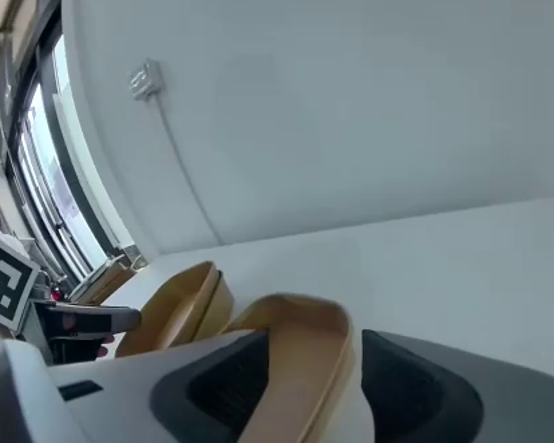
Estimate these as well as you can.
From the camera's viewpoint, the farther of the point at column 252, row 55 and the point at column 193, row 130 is the point at column 193, row 130.
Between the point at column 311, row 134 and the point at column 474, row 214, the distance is 35.4 centimeters.
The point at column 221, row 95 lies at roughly 43.1 centimeters from the camera.
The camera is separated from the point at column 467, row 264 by 17.7 centimeters.
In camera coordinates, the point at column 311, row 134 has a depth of 40.7 centimeters.
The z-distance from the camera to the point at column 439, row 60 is 26.0 centimeters.
